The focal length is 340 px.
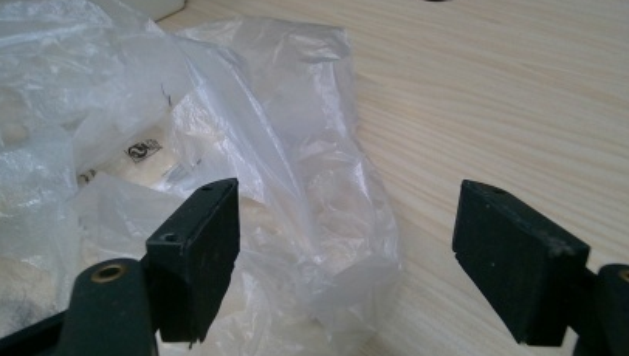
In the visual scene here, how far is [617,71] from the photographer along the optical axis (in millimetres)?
254

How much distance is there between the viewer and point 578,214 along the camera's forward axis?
18.2 cm

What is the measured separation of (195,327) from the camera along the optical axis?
6.9cm

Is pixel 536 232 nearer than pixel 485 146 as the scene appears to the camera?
Yes

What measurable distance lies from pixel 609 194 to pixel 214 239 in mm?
220

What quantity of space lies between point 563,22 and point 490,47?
8.3cm

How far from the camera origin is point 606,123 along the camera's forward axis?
22.3 cm

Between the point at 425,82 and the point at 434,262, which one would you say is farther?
the point at 425,82

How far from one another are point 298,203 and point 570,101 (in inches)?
8.58

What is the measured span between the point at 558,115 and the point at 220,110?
224mm

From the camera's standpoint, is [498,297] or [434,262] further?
[434,262]

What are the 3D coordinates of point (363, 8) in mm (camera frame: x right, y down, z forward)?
(51, -176, 346)

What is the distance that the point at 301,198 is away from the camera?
155 millimetres

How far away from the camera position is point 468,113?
0.781ft

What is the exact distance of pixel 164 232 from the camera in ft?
0.224

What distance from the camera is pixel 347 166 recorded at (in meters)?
0.170

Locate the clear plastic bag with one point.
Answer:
(296, 181)

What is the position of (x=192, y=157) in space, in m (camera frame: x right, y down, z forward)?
(-0.066, -0.011, 0.182)
